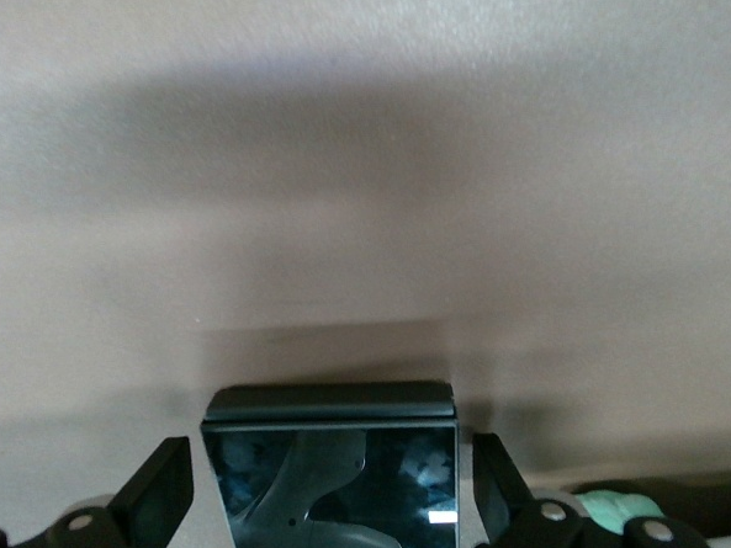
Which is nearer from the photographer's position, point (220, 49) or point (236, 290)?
point (220, 49)

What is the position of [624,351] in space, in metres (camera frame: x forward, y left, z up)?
(0.133, -0.072, -0.022)

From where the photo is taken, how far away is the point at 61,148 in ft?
0.396

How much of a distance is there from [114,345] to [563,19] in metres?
0.147

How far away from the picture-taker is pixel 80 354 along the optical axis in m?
0.144

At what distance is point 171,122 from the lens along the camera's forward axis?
0.117 meters

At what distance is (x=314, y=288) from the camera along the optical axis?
13.1cm

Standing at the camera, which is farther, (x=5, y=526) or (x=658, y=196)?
(x=5, y=526)

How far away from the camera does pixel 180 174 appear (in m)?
0.122

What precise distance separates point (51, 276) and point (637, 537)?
0.158 meters

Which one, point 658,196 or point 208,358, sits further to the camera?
point 208,358

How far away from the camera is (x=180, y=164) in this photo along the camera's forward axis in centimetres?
12.1

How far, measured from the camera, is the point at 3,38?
11.2 centimetres

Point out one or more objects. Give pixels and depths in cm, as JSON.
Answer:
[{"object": "glossy black phone", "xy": [257, 484], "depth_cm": 13.9}]

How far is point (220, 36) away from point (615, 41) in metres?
0.089

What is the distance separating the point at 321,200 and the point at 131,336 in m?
0.072

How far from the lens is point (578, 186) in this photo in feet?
0.383

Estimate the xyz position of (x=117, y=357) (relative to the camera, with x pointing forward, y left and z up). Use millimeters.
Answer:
(144, 75, -25)
